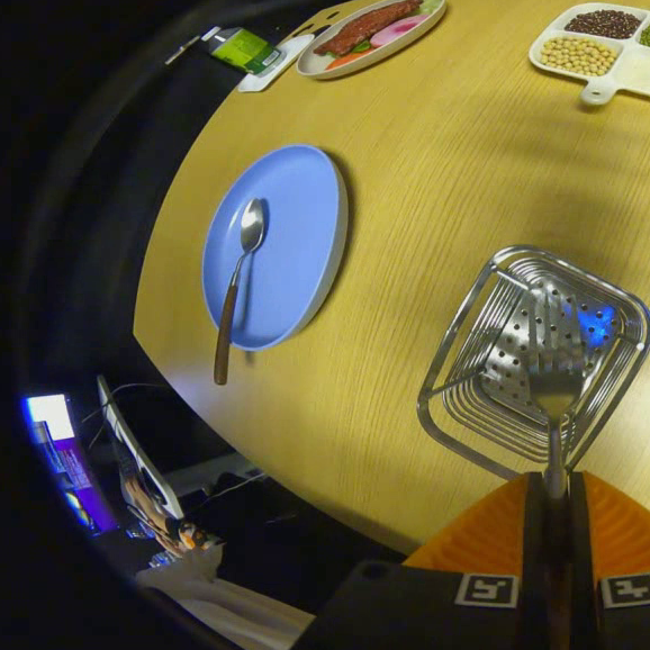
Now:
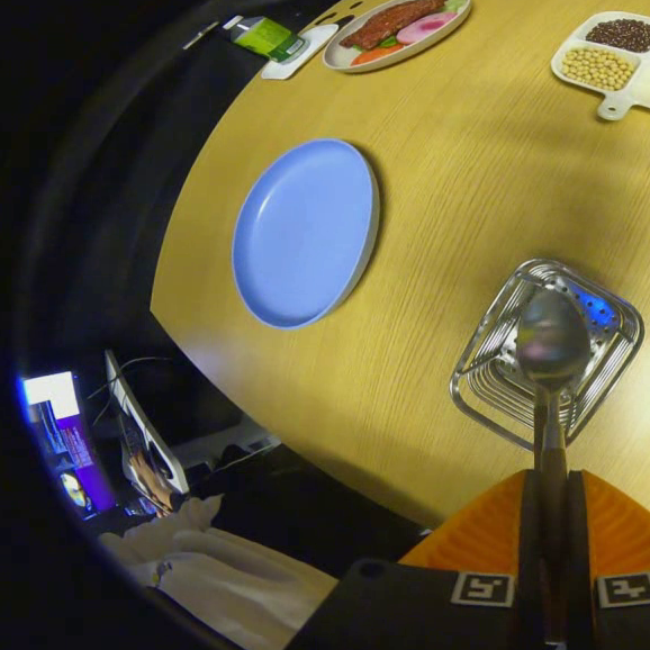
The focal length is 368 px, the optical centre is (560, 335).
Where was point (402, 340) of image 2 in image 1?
[377, 357]
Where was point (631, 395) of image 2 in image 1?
[641, 407]
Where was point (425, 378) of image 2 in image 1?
[405, 397]
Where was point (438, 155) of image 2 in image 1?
[410, 154]
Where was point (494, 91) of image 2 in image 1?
[469, 85]
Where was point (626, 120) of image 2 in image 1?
[613, 106]
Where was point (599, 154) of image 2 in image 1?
[586, 144]
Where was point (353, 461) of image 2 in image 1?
[336, 492]
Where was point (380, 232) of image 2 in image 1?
[349, 239]
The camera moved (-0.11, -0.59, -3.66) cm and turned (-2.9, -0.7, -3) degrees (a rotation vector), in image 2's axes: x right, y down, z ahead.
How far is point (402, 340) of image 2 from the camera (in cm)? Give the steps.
In image 1: (377, 357)
Lens distortion: too large to triangulate
Depth ≈ 29.9 cm
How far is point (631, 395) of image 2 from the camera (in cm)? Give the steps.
In image 1: (641, 407)
Lens distortion: too large to triangulate
Depth ≈ 28.3 cm
